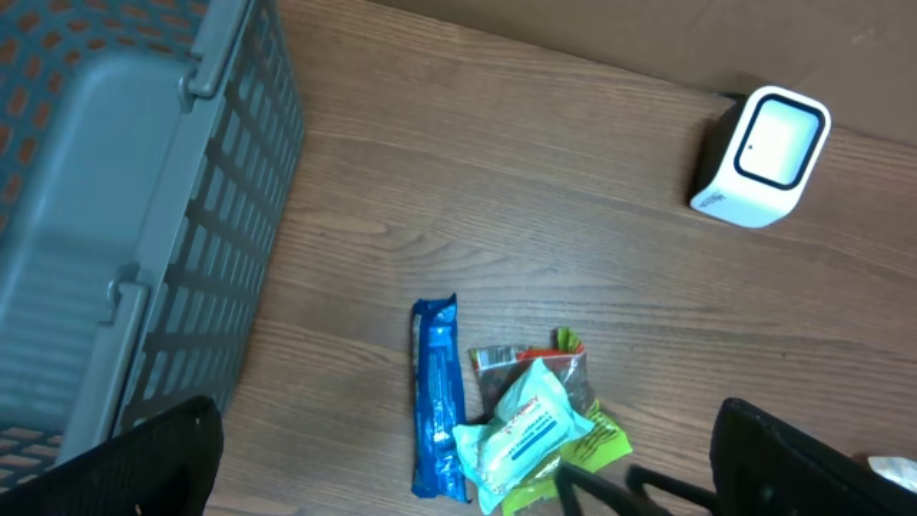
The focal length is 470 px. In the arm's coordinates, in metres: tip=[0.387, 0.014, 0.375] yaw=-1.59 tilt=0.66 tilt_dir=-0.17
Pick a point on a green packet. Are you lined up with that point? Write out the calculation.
Green packet: at (603, 446)
Where the gripper would land, going straight down: (414, 367)
Error right in the image ≈ 0.188 m
Error up in the image ≈ -0.075 m
Image right, in the arm's axes = (cos(yaw), sin(yaw)) = (cos(-1.59), sin(-1.59)) = (-0.019, -1.000)
Image up, in the arm's axes = (-sin(yaw), cos(yaw)) = (1.000, -0.019)
Move = error right × image right + error up × image up = 0.188 × (-0.019, -1.000) + (-0.075) × (1.000, -0.019) = (-0.079, -0.187) m
New position = tip + move = (0.387, 0.014) + (-0.079, -0.187) = (0.308, -0.173) m
Distance to move = √((-0.079)² + (-0.187)²) = 0.203 m
Lined up (within 0.02 m)? 0.203 ≥ 0.02, so no
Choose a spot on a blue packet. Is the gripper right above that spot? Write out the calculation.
Blue packet: at (437, 386)
Where the gripper would land, going straight down: (414, 367)
Error right in the image ≈ 0.021 m
Error up in the image ≈ -0.017 m
Image right, in the arm's axes = (cos(yaw), sin(yaw)) = (cos(-1.59), sin(-1.59)) = (-0.019, -1.000)
Image up, in the arm's axes = (-sin(yaw), cos(yaw)) = (1.000, -0.019)
Move = error right × image right + error up × image up = 0.021 × (-0.019, -1.000) + (-0.017) × (1.000, -0.019) = (-0.017, -0.021) m
New position = tip + move = (0.387, 0.014) + (-0.017, -0.021) = (0.370, -0.007) m
Distance to move = √((-0.017)² + (-0.021)²) = 0.027 m
Lined up (within 0.02 m)? 0.027 ≥ 0.02, so no
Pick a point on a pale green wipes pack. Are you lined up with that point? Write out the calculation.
Pale green wipes pack: at (536, 423)
Where the gripper would land, going straight down: (414, 367)
Error right in the image ≈ 0.104 m
Error up in the image ≈ -0.045 m
Image right, in the arm's axes = (cos(yaw), sin(yaw)) = (cos(-1.59), sin(-1.59)) = (-0.019, -1.000)
Image up, in the arm's axes = (-sin(yaw), cos(yaw)) = (1.000, -0.019)
Move = error right × image right + error up × image up = 0.104 × (-0.019, -1.000) + (-0.045) × (1.000, -0.019) = (-0.047, -0.103) m
New position = tip + move = (0.387, 0.014) + (-0.047, -0.103) = (0.340, -0.089) m
Distance to move = √((-0.047)² + (-0.103)²) = 0.113 m
Lined up (within 0.02 m)? 0.113 ≥ 0.02, so no
